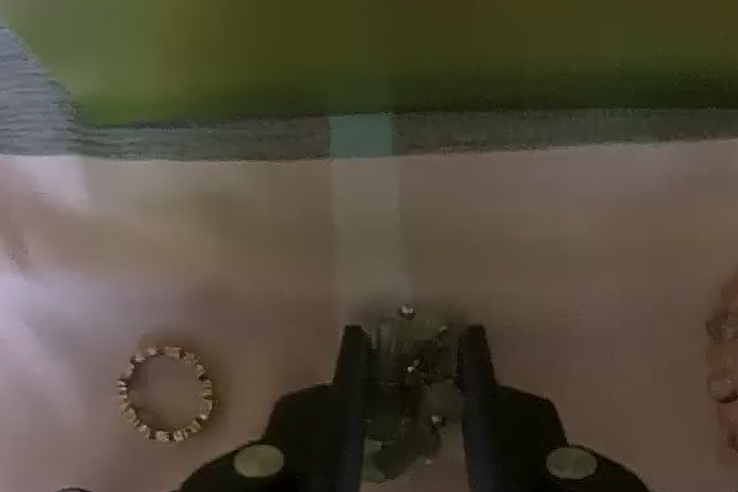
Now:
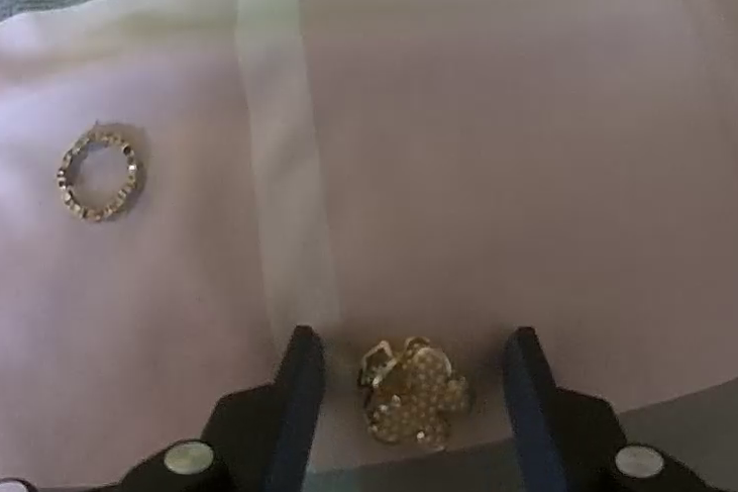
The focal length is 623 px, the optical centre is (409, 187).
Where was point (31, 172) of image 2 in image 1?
[80, 359]
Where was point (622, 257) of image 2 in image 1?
out of view
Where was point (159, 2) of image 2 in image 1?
[238, 189]
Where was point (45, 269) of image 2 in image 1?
[98, 472]
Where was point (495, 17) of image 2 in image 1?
[601, 280]
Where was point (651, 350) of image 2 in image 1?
out of view
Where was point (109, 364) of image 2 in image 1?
out of view
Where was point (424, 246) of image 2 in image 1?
out of view
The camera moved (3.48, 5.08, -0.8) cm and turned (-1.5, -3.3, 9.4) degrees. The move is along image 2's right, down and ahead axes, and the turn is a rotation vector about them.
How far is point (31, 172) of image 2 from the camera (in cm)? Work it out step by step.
Same point in image 1: (80, 359)
Lens distortion: too large to triangulate
Estimated depth ≈ 13.5 cm
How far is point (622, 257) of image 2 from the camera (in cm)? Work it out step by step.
Same point in image 1: out of view, so can't triangulate
Estimated depth ≈ 13.0 cm
